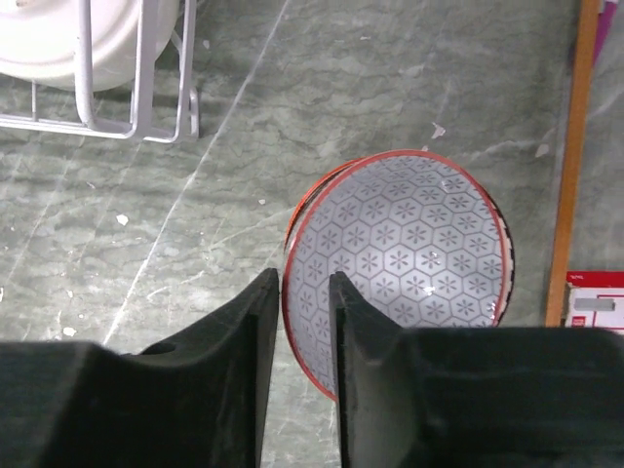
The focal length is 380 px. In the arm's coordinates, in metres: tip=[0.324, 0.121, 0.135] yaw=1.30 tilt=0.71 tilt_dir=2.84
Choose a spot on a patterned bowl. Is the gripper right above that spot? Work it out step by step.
Patterned bowl: at (402, 219)
Going straight down, the gripper lands at: (309, 225)
Error right in the image ≈ 0.049 m
Error up in the image ≈ 0.014 m
Image right, in the arm's axes = (cos(yaw), sin(yaw)) = (cos(1.30), sin(1.30)) = (0.267, 0.964)
Image up, in the arm's axes = (-sin(yaw), cos(yaw)) = (-0.964, 0.267)
Move = error right × image right + error up × image up = 0.049 × (0.267, 0.964) + 0.014 × (-0.964, 0.267) = (0.000, 0.051) m
Goal = tip + move = (0.324, 0.121) + (0.000, 0.051) = (0.324, 0.172) m
Distance to move = √(0.000² + 0.051²) = 0.051 m
Lined up (within 0.02 m)? 0.051 ≥ 0.02, so no
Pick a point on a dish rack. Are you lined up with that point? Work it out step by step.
Dish rack: at (137, 127)
Going straight down, the gripper lands at: (309, 225)
Error right in the image ≈ -0.070 m
Error up in the image ≈ 0.056 m
Image right, in the arm's axes = (cos(yaw), sin(yaw)) = (cos(1.30), sin(1.30)) = (0.267, 0.964)
Image up, in the arm's axes = (-sin(yaw), cos(yaw)) = (-0.964, 0.267)
Move = error right × image right + error up × image up = -0.070 × (0.267, 0.964) + 0.056 × (-0.964, 0.267) = (-0.073, -0.053) m
Goal = tip + move = (0.324, 0.121) + (-0.073, -0.053) = (0.251, 0.068) m
Distance to move = √((-0.073)² + (-0.053)²) = 0.090 m
Lined up (within 0.02 m)? 0.090 ≥ 0.02, so no
